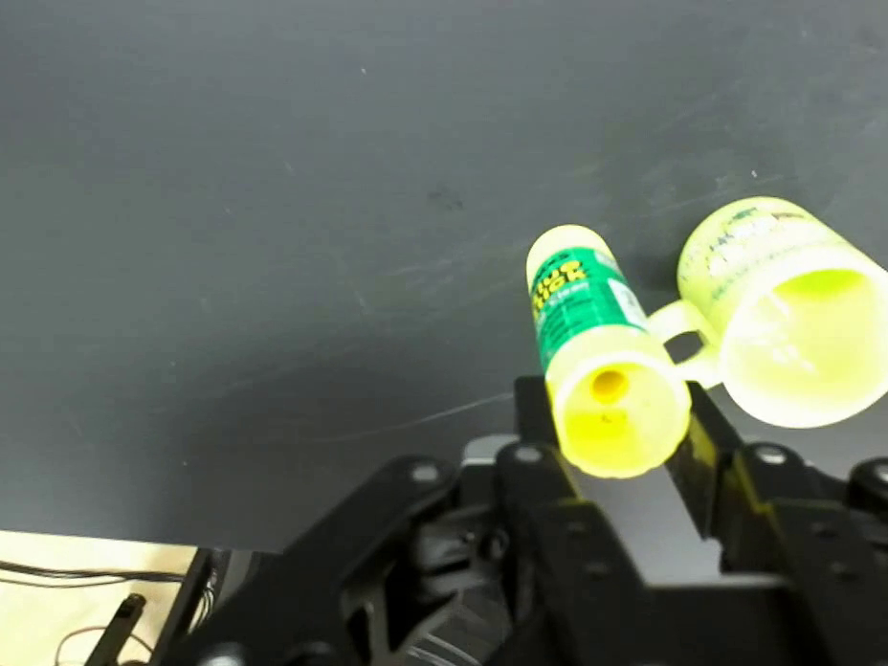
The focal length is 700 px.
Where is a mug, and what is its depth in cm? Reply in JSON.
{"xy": [799, 312], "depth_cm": 39.1}
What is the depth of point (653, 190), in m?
0.386
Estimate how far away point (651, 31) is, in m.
0.347
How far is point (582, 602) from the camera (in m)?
0.083
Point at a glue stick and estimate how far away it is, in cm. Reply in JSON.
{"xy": [620, 400], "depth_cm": 16.8}
